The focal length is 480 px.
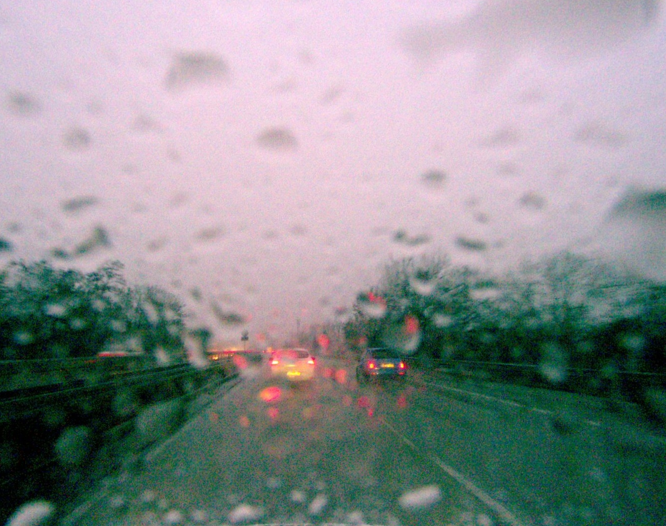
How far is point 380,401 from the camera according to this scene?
57.6 ft

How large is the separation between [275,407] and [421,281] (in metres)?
28.2

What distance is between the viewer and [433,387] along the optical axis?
57.8ft

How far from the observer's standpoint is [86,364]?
28.8 ft

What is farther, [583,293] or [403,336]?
[583,293]

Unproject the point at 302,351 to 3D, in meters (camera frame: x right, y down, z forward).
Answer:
(-1.13, 3.17, 17.06)

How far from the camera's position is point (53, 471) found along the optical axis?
5.42 meters

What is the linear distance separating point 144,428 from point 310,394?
8535 mm

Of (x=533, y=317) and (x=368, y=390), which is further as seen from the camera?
(x=533, y=317)

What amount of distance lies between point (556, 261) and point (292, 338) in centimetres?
1812

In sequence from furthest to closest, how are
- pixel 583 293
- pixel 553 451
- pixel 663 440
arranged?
pixel 583 293 → pixel 663 440 → pixel 553 451

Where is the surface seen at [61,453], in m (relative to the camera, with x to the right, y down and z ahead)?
(-3.75, 2.57, 6.02)

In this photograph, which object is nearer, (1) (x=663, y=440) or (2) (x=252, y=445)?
(2) (x=252, y=445)

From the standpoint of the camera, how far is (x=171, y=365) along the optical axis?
54.5 ft

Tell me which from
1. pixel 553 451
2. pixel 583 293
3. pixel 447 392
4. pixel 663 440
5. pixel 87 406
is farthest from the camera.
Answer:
pixel 583 293

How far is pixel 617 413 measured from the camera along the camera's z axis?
10.8 metres

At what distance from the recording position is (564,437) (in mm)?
7779

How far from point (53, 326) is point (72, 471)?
42418 mm

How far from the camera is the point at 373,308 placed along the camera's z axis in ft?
59.7

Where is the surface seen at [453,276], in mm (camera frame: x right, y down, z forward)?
(10701, 1436, 45163)

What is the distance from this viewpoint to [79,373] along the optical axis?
8913 mm

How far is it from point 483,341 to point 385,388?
2601 centimetres

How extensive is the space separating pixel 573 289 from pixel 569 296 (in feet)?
1.63
